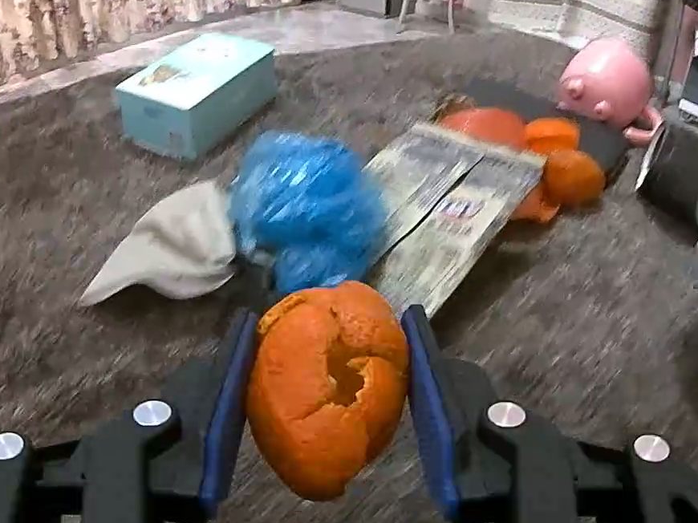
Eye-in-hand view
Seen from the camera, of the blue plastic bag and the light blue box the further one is the light blue box.
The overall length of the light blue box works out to 13.1 cm.
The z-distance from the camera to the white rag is 22.6 cm.
